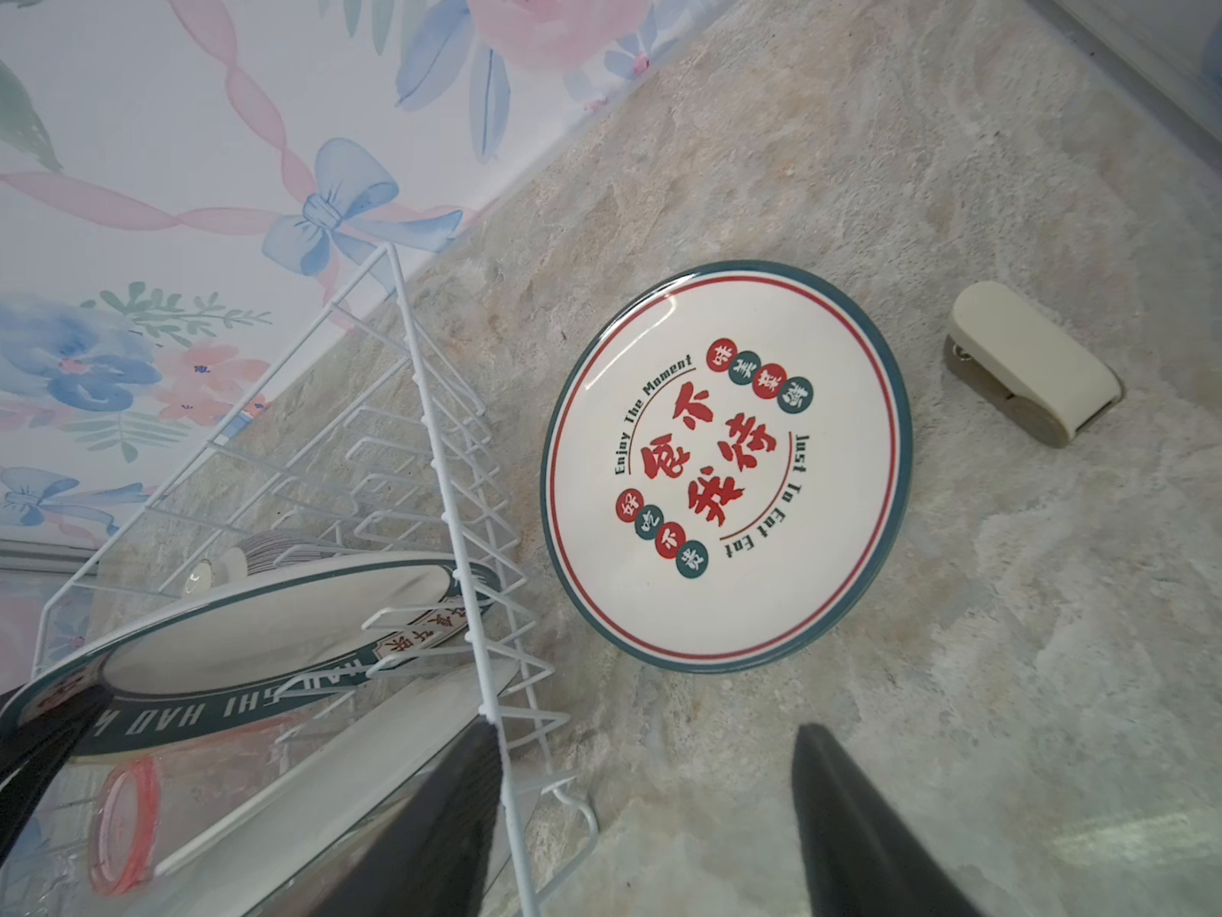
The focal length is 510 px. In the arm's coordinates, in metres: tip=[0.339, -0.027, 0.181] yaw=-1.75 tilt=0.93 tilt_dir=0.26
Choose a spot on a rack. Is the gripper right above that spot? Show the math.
Rack: at (391, 482)
Spot straight below the gripper: (821, 693)
Offset right in the picture ~ -0.329 m
Offset up in the picture ~ 0.144 m
Picture right, in the arm's axes = (cos(yaw), sin(yaw)) = (cos(-1.75), sin(-1.75)) = (-0.178, -0.984)
Picture up, in the arm's axes = (-sin(yaw), cos(yaw)) = (0.984, -0.178)
Move = offset right * picture right + offset up * picture up = -0.329 * (-0.178, -0.984) + 0.144 * (0.984, -0.178) = (0.200, 0.298) m
Target = tip + move = (0.339, -0.027) + (0.200, 0.298) = (0.539, 0.271) m
Distance to move = sqrt(0.200**2 + 0.298**2) = 0.359 m
Lined up (within 0.02 m)? 0.359 >= 0.02, so no
